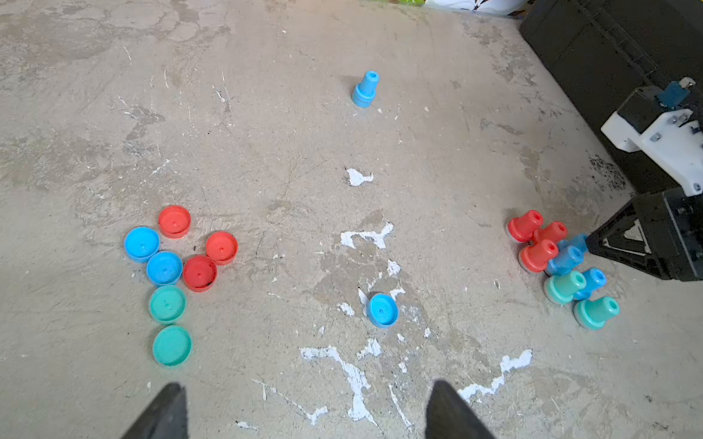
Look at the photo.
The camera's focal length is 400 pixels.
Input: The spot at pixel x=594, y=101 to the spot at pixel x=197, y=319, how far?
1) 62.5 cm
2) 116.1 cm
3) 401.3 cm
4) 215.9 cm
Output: 1
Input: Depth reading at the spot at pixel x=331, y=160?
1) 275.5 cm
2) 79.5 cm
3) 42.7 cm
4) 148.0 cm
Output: 3
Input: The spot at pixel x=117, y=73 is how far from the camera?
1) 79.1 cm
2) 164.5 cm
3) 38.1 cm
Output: 3
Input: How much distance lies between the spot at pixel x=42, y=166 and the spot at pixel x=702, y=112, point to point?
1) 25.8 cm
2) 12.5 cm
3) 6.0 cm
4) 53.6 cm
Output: 4
